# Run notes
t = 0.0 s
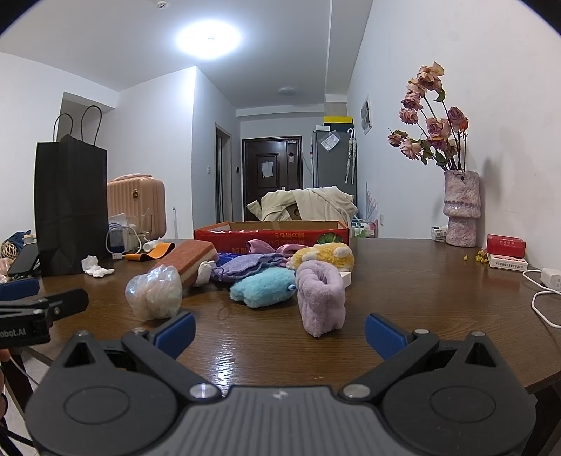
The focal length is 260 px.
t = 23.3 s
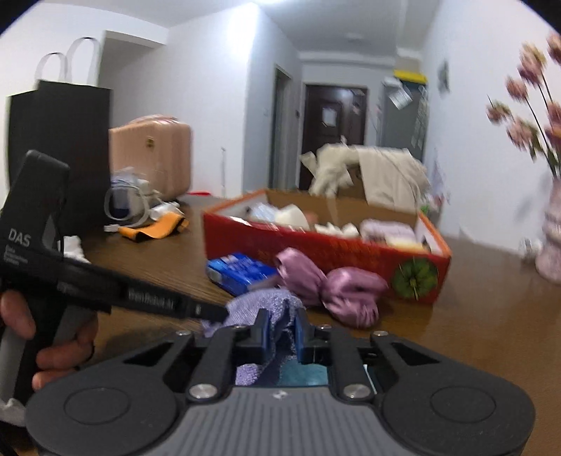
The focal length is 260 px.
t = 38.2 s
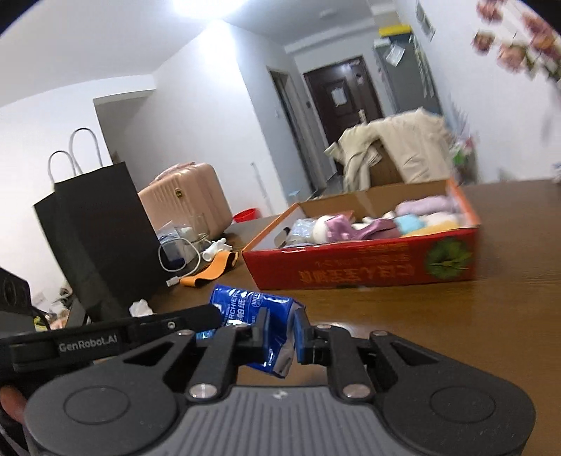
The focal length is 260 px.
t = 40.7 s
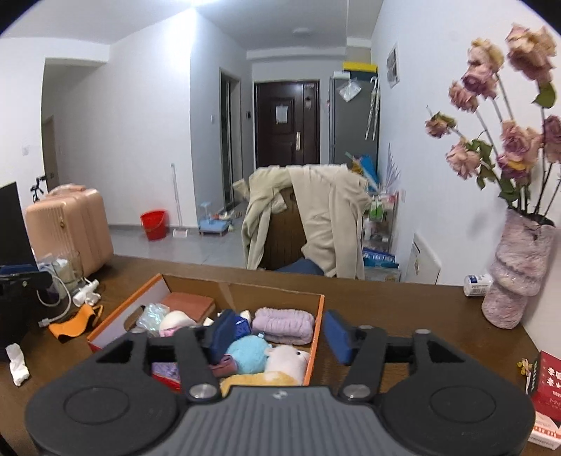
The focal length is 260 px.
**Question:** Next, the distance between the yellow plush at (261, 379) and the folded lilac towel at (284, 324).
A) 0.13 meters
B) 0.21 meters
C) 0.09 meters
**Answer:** A) 0.13 meters

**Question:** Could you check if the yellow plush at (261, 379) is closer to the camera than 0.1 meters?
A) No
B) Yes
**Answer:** A) No

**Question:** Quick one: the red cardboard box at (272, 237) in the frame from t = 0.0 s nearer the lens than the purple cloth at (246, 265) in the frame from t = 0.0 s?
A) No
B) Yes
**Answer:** A) No

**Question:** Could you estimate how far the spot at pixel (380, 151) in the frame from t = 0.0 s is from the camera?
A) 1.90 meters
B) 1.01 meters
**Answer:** A) 1.90 meters

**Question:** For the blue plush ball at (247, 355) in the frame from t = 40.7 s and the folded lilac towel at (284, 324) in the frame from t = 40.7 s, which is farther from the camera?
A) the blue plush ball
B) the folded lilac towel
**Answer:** B) the folded lilac towel

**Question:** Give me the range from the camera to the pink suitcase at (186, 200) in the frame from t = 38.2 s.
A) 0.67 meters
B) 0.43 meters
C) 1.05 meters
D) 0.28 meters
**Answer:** A) 0.67 meters

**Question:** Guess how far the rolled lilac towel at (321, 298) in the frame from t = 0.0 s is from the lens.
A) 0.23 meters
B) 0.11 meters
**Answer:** A) 0.23 meters

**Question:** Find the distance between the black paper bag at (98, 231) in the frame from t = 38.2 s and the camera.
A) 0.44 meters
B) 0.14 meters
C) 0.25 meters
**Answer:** A) 0.44 meters

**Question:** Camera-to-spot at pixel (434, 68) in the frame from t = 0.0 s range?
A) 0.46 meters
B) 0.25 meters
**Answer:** A) 0.46 meters

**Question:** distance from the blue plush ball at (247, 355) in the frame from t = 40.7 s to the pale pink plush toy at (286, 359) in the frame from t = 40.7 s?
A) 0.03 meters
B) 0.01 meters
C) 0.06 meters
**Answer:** C) 0.06 meters

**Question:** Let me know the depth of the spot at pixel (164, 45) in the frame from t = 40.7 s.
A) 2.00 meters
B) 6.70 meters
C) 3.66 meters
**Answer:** A) 2.00 meters

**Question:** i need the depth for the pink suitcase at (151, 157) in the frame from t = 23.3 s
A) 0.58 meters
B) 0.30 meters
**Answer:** A) 0.58 meters

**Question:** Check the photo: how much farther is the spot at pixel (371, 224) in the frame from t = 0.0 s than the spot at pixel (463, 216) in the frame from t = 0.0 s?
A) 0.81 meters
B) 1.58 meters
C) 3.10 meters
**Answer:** B) 1.58 meters

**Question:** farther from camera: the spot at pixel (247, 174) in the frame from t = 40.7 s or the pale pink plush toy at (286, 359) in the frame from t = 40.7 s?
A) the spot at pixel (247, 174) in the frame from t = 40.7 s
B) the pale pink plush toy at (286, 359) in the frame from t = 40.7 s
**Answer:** A) the spot at pixel (247, 174) in the frame from t = 40.7 s

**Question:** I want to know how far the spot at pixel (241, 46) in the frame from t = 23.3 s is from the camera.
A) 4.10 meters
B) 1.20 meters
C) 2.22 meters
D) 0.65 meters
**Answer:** C) 2.22 meters

